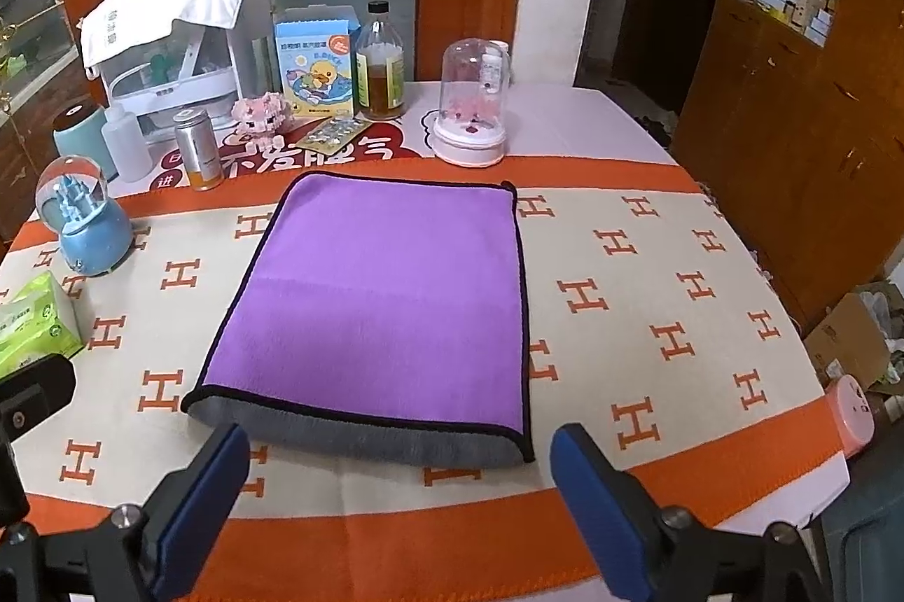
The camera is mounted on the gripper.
**Question:** To centre the green tissue pack in the photo, should the camera be panned right or left?
a) right
b) left
**Answer:** b

**Question:** Is a rightward sweep from the image centre the one that risks meeting the green tissue pack?
a) yes
b) no
**Answer:** b

